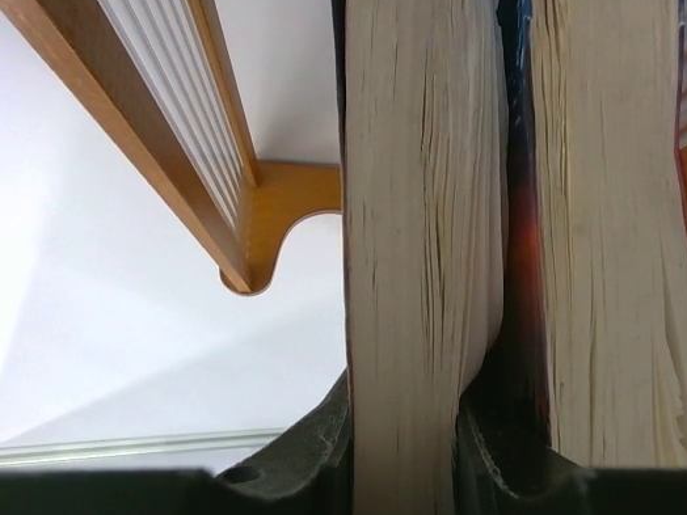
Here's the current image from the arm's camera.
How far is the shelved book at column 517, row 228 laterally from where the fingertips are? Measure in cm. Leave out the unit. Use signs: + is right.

2.4

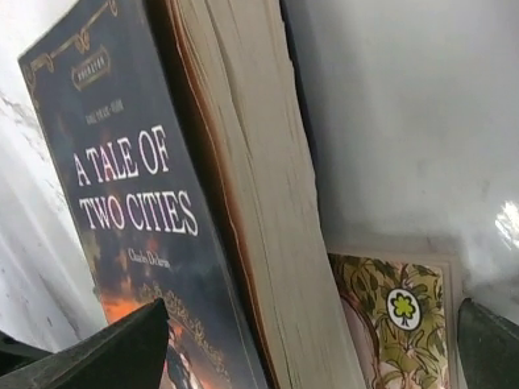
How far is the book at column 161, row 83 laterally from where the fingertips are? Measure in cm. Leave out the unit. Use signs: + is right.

-3.8

